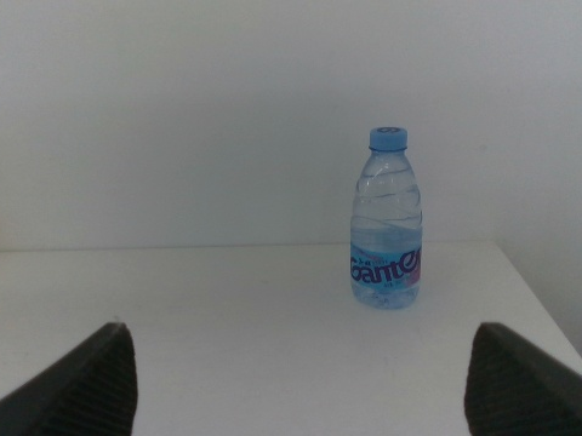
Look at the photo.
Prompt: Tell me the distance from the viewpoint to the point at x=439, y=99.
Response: 0.584 m.

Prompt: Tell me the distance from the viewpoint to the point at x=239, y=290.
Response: 0.557 m.

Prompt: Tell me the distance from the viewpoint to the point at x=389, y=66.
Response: 0.571 m.

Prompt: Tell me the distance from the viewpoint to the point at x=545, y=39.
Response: 0.558 m.

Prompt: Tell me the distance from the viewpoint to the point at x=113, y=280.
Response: 0.581 m.

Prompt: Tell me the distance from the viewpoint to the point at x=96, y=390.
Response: 0.095 m.

